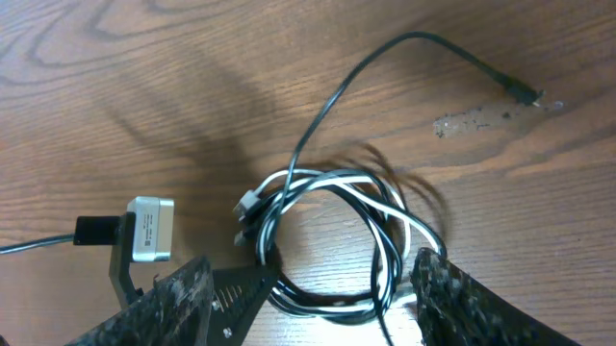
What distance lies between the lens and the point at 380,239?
0.237m

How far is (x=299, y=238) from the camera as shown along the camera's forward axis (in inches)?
10.67

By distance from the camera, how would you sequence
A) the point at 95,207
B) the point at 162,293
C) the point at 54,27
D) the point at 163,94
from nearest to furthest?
the point at 162,293 < the point at 163,94 < the point at 95,207 < the point at 54,27

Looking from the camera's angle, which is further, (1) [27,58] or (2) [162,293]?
(1) [27,58]

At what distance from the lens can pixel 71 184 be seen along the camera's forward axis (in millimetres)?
374

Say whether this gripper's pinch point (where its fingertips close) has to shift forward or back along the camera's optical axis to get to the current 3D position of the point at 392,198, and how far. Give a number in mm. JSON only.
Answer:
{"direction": "forward", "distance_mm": 150}

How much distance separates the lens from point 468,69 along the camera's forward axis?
22.7 centimetres

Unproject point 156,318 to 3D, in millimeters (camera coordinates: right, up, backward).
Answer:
(-30, -30, -63)

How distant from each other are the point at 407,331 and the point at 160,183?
0.270 meters

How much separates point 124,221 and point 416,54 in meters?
0.239

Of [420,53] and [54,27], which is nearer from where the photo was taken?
[420,53]

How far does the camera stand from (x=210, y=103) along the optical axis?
305 millimetres

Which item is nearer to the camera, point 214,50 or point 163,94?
point 214,50

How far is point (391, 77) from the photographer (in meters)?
0.246

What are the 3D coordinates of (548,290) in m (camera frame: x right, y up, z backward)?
(0.164, -0.080, -0.209)

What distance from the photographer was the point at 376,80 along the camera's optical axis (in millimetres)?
250

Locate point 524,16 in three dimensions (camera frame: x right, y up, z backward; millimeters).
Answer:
(153, 108, -216)

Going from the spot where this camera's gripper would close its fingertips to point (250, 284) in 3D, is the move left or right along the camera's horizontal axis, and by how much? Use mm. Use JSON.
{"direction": "left", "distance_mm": 42}

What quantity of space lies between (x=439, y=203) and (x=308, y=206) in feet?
0.341

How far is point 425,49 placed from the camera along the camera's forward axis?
238 millimetres

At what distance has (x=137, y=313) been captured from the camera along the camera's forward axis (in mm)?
62

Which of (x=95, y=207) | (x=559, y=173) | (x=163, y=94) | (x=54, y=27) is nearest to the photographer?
(x=559, y=173)

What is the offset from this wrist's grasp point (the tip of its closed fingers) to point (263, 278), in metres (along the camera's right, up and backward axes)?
(-0.034, -0.052, -0.159)

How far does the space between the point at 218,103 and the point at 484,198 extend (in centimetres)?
24.2

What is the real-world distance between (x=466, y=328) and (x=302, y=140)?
217 mm

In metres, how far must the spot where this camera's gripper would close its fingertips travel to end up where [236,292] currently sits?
0.148

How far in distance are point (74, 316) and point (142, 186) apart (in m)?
0.190
